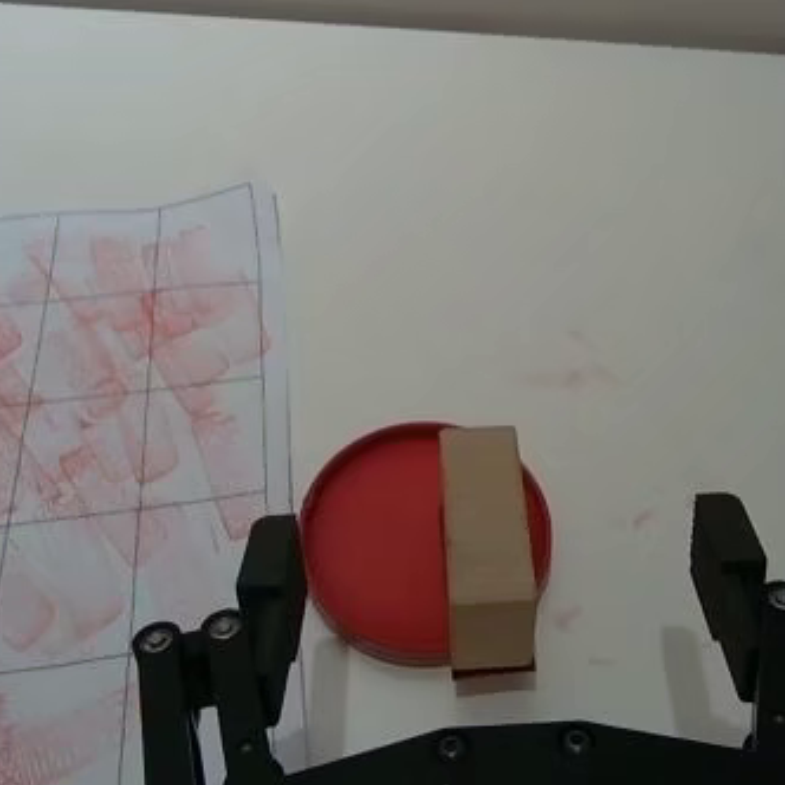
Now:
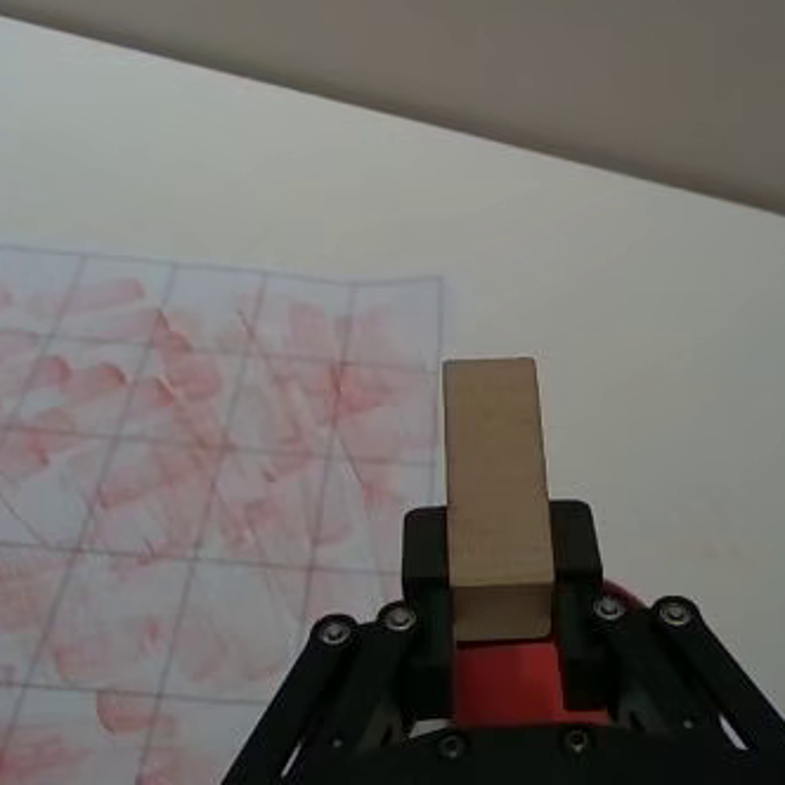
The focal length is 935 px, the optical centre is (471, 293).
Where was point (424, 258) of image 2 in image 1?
[232, 167]
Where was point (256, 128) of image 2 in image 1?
[33, 66]
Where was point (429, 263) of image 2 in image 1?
[237, 171]
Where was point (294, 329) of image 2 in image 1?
[96, 266]
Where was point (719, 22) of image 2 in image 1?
out of view
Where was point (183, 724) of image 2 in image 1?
[11, 699]
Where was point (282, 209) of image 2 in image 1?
[70, 144]
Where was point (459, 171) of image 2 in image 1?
[261, 71]
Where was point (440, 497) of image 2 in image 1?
[275, 408]
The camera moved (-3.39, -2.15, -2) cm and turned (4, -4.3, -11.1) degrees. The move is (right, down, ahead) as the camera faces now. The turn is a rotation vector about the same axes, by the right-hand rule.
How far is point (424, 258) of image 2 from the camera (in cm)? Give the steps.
Match in image 1: (232, 167)
Lens distortion: small
Without the rotation = (232, 167) rotated by (-4, 4.3, 11.1) degrees = (328, 198)
Disparity in x = 328 - 424 = -96 px
Pixels from centre = 328 - 471 = -143 px
Depth = (focal length * move right - pixels from centre * move ahead) / disparity = (935 * (-3.39) - (-143) * (-2)) / (-96) = (-3169.65 - 286) / (-96) = -3455.65 / (-96) = 36.0 cm
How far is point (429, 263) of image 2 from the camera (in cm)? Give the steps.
Match in image 1: (237, 171)
Lens distortion: small
Without the rotation = (237, 171) rotated by (-4, 4.3, 11.1) degrees = (332, 203)
Disparity in x = 332 - 429 = -97 px
Pixels from centre = 332 - 471 = -139 px
Depth = (focal length * move right - pixels from centre * move ahead) / disparity = (935 * (-3.39) - (-139) * (-2)) / (-97) = (-3169.65 - 278) / (-97) = -3447.65 / (-97) = 35.5 cm
